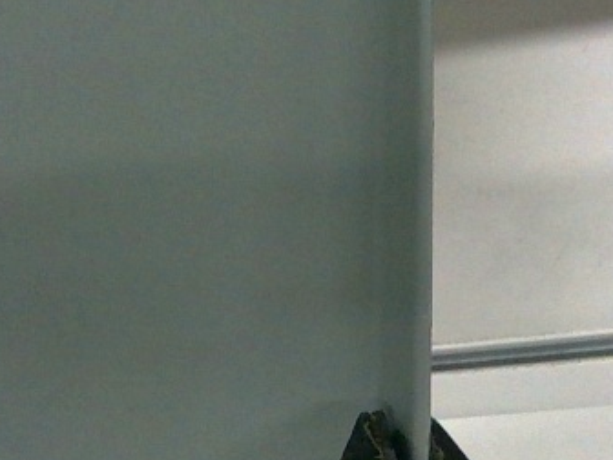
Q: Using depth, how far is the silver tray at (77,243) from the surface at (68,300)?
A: 10 mm.
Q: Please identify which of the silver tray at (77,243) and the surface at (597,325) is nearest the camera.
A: The silver tray at (77,243).
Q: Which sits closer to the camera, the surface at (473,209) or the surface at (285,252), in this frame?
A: The surface at (285,252).
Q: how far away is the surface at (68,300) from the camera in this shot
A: 126 mm.
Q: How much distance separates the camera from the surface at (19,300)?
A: 128 mm.
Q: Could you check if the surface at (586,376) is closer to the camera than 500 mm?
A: Yes.
